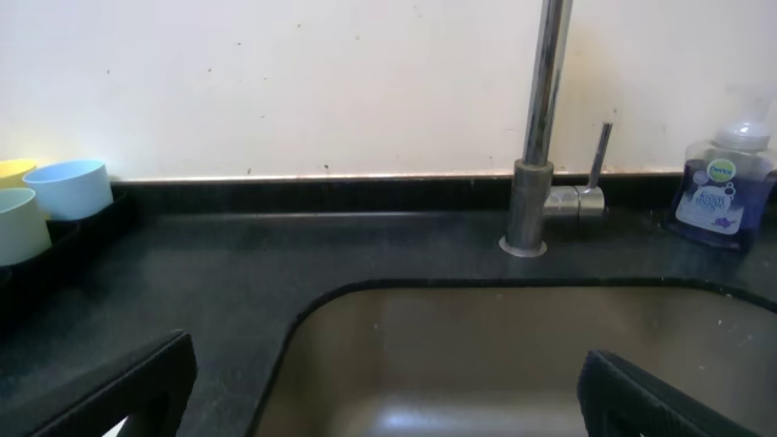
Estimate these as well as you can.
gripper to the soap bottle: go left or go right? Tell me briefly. Going by the photo, right.
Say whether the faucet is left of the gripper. no
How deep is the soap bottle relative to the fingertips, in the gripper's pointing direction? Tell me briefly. 28.9 cm along the approach axis.
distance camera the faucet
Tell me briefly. Around 37.1 cm.
